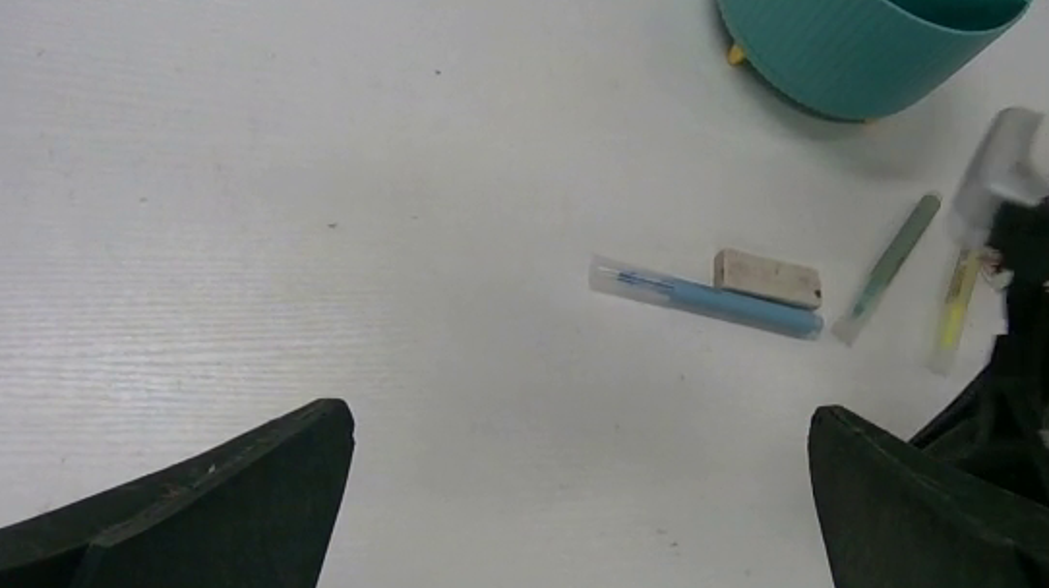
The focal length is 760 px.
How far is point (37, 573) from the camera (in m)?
0.069
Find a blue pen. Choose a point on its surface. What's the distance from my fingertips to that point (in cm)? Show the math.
Where the fingertips would meet: pixel (575, 417), depth ≈ 14.9 cm
Blue pen: pixel (643, 285), depth ≈ 34.4 cm
Ahead = object depth − fingertip depth = 34.4 − 14.9 = 19.5 cm
Right of the fingertips ≈ 2.3 cm
Down from the fingertips ≈ -3.8 cm
Distance = √(ahead² + right² + down²) = √(19.5² + 2.3² + (-3.8)²) = 20.0 cm
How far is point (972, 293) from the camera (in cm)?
42.0
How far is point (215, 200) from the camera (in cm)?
29.8
